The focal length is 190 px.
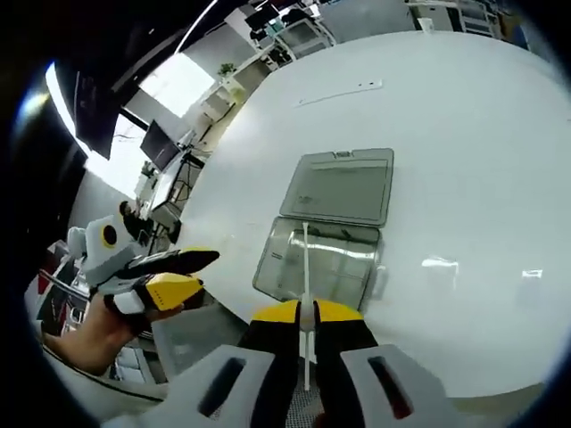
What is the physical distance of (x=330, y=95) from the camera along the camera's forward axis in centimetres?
44.3

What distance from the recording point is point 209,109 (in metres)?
3.660

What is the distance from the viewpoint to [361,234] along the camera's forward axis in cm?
22.9

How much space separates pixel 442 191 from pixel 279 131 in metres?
0.442

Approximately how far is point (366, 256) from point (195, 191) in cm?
71.9

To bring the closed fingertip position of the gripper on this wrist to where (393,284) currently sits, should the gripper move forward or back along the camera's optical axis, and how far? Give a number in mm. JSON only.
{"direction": "forward", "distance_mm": 73}

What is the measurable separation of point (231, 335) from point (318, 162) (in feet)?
1.153

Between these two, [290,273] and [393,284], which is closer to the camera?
[393,284]

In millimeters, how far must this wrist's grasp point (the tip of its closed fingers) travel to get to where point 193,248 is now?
142

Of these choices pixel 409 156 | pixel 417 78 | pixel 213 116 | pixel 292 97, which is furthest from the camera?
pixel 213 116

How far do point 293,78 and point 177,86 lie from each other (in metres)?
4.599

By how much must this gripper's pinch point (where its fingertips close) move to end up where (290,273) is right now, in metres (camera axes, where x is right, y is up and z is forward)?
(-0.028, -0.034, 0.162)

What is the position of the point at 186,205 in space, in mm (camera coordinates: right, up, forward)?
(-487, 49, 699)

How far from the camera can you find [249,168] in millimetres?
497

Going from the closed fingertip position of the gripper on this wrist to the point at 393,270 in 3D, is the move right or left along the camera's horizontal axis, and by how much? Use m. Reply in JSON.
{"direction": "right", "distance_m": 0.104}

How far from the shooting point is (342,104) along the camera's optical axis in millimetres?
397

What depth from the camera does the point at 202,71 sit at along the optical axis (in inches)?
129.58

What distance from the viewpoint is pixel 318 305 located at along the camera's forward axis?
10.1 centimetres

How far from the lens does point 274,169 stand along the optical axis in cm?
42.6

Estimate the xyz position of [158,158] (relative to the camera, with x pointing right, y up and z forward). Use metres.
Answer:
(-0.779, 0.321, 0.774)

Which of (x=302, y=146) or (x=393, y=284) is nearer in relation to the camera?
(x=393, y=284)

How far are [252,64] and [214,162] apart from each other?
3.917 metres

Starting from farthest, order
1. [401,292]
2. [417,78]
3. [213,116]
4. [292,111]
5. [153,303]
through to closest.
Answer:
[213,116], [292,111], [417,78], [401,292], [153,303]

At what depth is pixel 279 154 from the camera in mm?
443

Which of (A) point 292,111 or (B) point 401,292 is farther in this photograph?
(A) point 292,111

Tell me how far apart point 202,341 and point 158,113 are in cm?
493.6

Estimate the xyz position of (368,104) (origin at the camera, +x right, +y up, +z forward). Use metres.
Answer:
(0.151, 0.252, 0.349)
